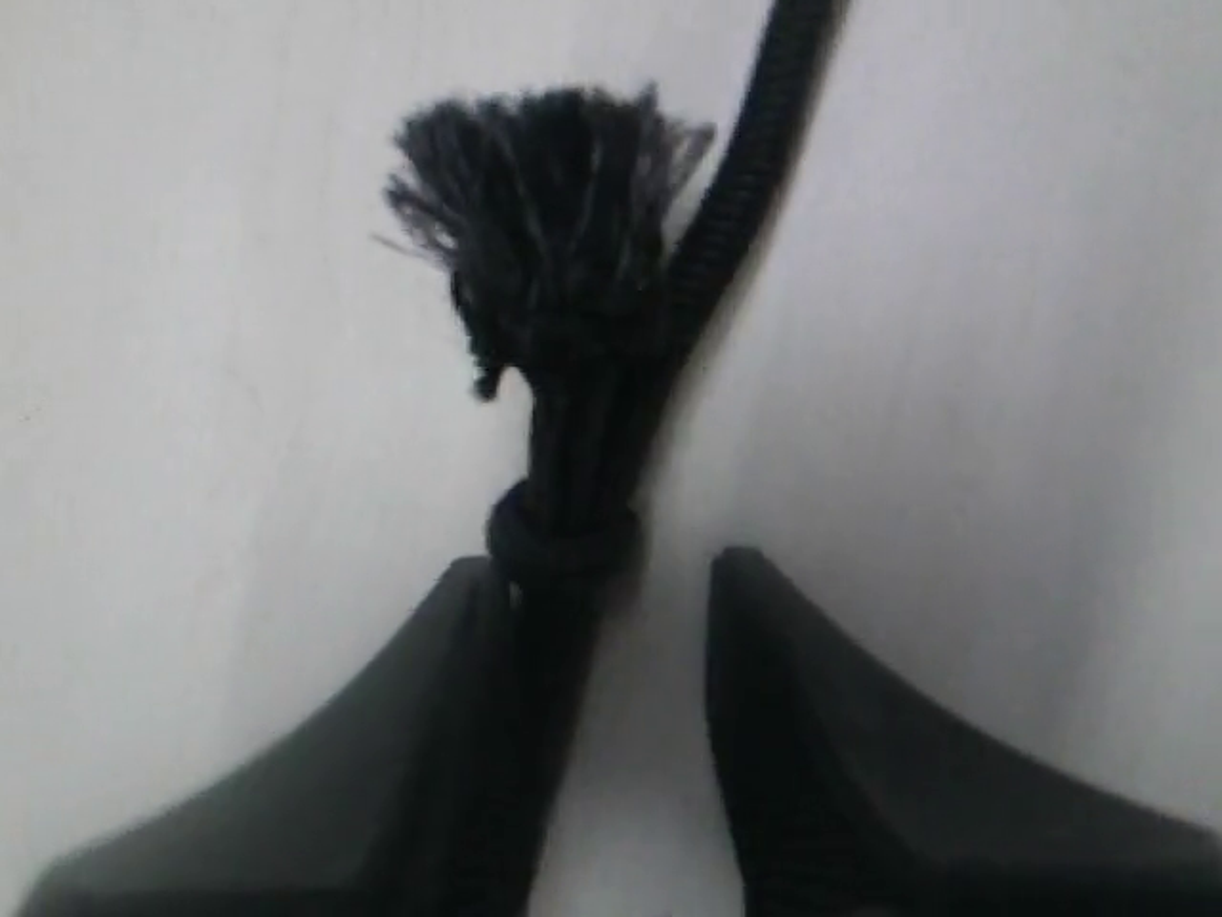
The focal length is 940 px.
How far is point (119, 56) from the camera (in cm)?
16.4
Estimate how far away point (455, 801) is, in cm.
7.6
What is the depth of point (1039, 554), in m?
0.135
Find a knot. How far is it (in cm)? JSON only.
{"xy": [531, 554], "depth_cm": 13.2}
